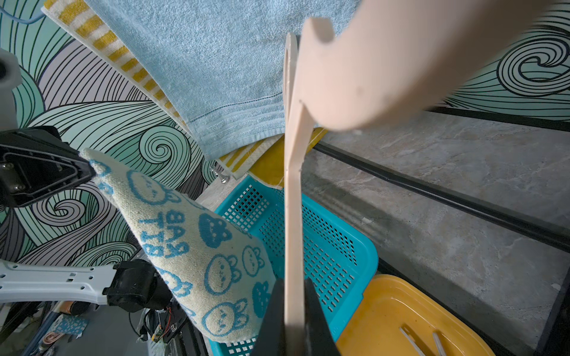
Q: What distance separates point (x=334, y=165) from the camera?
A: 53.3 cm
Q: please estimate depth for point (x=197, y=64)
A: 26.0 cm
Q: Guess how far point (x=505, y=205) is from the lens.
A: 32.8 cm
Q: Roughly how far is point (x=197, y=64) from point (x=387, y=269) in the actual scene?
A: 41.7 cm
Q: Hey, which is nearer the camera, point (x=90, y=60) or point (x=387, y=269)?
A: point (x=387, y=269)
